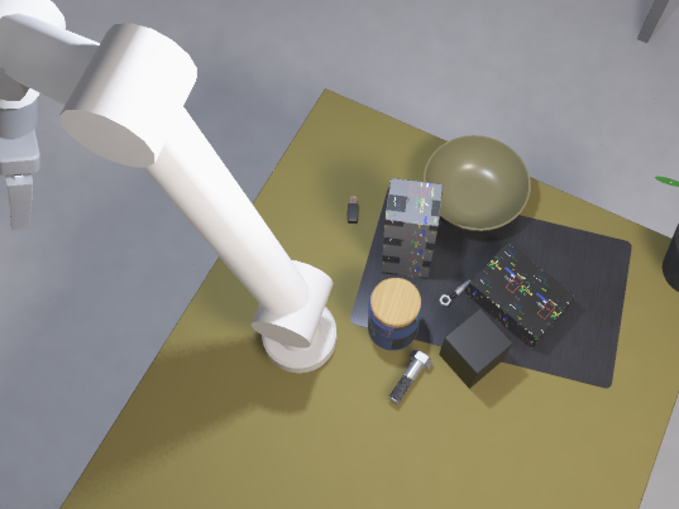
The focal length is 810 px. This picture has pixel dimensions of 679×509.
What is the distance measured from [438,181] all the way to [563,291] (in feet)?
0.909

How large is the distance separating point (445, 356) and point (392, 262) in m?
0.165

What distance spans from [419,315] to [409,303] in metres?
0.026

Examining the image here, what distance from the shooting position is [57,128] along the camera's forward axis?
2.394 m

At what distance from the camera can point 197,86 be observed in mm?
2442

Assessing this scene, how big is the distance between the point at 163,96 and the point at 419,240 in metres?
0.542

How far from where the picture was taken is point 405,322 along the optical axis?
1131 millimetres

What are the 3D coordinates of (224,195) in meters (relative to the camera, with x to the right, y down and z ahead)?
(-0.117, -0.061, 0.834)

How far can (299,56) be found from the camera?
2.478 metres

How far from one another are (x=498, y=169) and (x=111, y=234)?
50.28 inches

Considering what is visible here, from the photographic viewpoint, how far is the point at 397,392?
1194 millimetres

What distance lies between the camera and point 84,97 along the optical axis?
67.6 centimetres

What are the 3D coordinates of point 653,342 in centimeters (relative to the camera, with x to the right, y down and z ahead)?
(48.8, 13.8, 123.6)

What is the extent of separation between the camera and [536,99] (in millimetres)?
2400

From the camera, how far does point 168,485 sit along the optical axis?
1175 millimetres

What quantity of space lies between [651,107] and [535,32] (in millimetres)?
431

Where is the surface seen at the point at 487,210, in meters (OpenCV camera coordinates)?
(0.245, -0.073, 1.327)

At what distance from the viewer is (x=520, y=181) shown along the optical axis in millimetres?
1312
